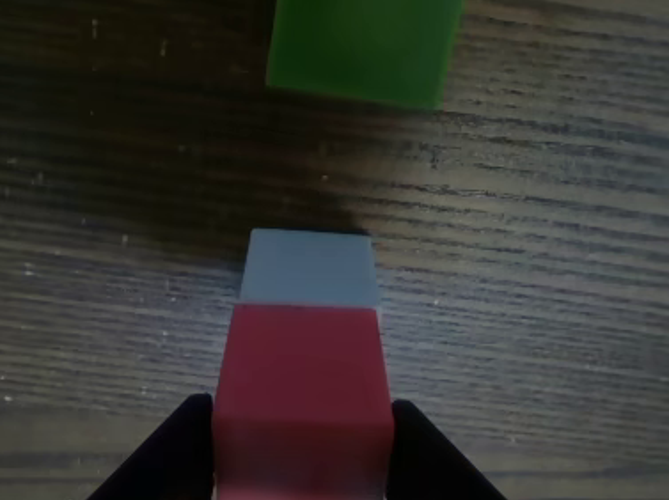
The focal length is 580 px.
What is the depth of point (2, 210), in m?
0.123
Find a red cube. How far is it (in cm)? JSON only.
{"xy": [302, 403], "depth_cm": 8.1}
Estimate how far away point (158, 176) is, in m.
0.119
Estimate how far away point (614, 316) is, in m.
0.133
